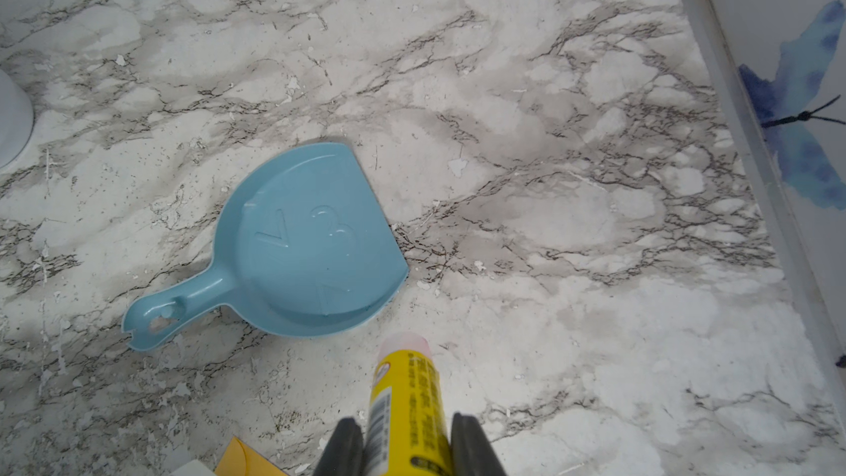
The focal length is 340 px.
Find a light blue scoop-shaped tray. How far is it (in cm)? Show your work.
Location: (307, 269)
Edges: (130, 332), (381, 209)
Apparent size = √((381 - 130)² + (332 - 209)²) = 280 px
Physical size ≈ 20.6 cm
Distance = focal length × physical size / apparent size = 340 × 20.6 / 280 = 25.0 cm
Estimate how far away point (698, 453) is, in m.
0.23
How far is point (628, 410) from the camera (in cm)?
23.9
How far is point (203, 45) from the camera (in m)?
0.33
